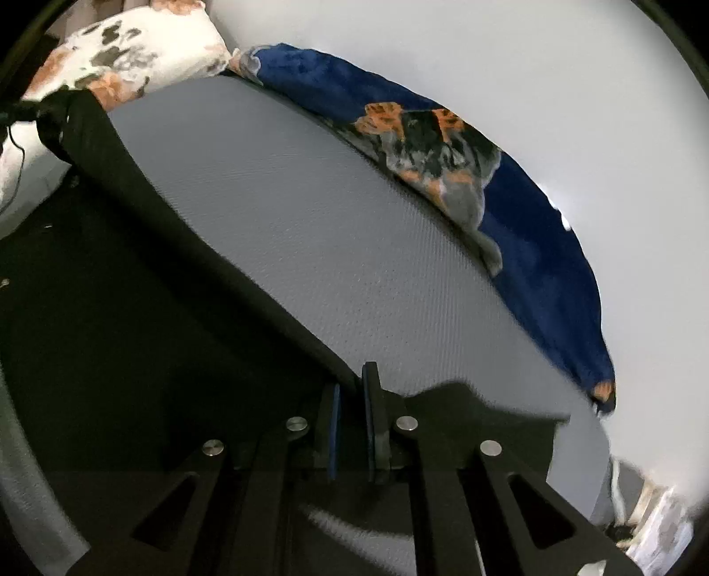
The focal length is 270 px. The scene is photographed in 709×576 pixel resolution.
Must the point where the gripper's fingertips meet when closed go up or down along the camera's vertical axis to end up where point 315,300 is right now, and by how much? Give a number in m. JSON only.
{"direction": "up", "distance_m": 0.033}

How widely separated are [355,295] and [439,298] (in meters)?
0.102

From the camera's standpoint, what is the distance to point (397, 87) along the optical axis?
303 millimetres

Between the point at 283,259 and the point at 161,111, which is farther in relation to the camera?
the point at 161,111

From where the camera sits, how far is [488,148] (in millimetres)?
281

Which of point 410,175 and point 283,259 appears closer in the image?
point 283,259

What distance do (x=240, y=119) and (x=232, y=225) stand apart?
0.769 ft

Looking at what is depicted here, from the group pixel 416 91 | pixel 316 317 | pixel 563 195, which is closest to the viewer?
pixel 316 317

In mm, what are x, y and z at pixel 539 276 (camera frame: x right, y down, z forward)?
(248, -25, 291)

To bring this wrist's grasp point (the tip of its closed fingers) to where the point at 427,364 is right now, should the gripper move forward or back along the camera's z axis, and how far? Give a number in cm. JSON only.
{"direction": "forward", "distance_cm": 11.7}

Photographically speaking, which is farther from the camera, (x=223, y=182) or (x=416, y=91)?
(x=416, y=91)

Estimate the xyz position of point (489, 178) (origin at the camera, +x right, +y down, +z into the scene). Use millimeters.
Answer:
(174, -148, 284)

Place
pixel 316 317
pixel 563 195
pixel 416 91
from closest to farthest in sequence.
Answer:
pixel 316 317 < pixel 563 195 < pixel 416 91

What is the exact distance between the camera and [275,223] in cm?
26.1

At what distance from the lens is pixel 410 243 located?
1.039 feet

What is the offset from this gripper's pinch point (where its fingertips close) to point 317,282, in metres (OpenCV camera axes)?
(-0.031, -0.049, 0.117)

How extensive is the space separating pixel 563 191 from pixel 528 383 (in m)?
0.279

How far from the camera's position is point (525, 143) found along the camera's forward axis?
0.931ft

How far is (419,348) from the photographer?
252 mm

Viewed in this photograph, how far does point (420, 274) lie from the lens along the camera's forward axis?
0.298 metres

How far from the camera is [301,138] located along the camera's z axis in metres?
0.350

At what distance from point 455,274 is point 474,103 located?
0.882 ft

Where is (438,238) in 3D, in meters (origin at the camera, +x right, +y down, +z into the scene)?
(0.117, -0.077, 0.341)

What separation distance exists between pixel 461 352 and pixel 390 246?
142mm

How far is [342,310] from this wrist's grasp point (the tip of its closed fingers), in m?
0.115

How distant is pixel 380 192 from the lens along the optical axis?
345 millimetres

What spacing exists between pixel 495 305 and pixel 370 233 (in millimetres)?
191
